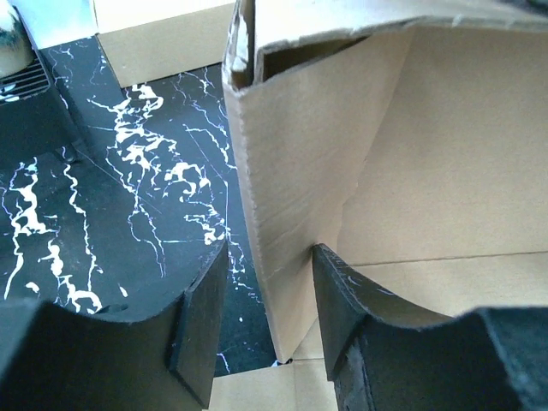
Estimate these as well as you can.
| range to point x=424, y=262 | 0.226 metres |
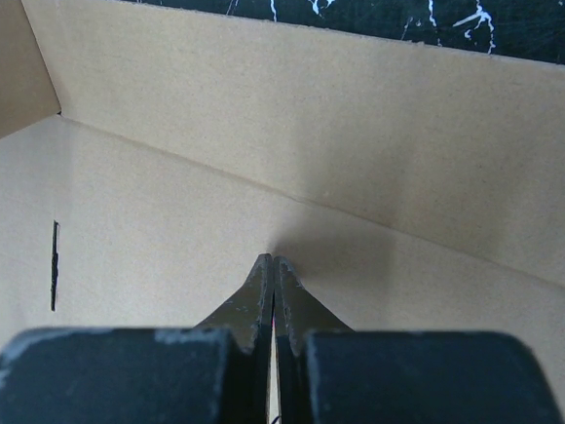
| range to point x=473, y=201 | 0.115 metres |
